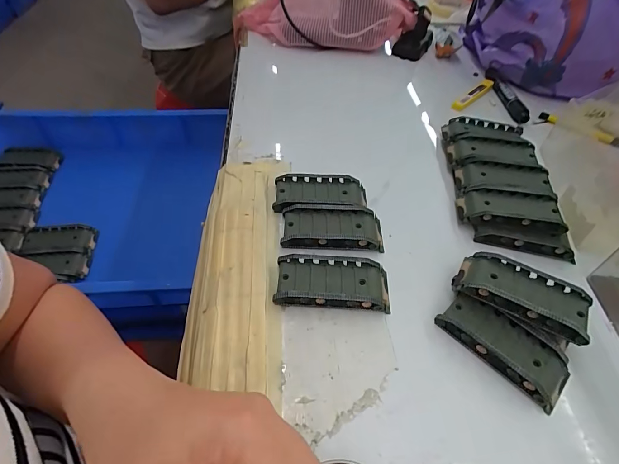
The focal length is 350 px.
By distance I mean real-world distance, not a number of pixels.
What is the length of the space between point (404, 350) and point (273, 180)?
21.8 centimetres

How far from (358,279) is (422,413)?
11.0 cm

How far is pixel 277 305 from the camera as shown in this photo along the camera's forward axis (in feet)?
0.972

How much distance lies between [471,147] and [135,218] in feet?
2.204

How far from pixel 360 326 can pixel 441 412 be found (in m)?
0.083

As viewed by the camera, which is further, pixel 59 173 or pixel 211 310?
pixel 59 173

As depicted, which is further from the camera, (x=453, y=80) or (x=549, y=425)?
(x=453, y=80)

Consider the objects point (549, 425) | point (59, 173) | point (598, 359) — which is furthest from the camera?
point (59, 173)

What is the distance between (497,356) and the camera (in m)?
0.265

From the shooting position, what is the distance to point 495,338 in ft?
0.915

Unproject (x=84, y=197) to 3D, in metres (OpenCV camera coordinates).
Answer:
(-0.456, -0.069, 0.717)

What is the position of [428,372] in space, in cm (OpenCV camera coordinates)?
(9.1, 10.8, 27.0)

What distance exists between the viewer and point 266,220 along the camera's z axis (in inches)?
13.95

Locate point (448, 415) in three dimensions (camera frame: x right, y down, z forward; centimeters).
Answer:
(9.9, 13.1, 25.2)

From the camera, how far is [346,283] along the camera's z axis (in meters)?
0.301

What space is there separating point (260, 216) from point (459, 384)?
0.738ft

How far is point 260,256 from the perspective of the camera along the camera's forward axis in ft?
1.063

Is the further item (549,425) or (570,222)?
(570,222)

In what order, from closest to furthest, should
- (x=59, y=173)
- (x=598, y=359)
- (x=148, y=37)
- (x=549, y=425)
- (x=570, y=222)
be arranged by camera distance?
1. (x=549, y=425)
2. (x=598, y=359)
3. (x=570, y=222)
4. (x=59, y=173)
5. (x=148, y=37)

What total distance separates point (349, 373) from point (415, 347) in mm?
59

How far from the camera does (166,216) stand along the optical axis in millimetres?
778

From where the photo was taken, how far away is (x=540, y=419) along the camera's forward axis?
0.254 meters

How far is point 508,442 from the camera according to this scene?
243mm
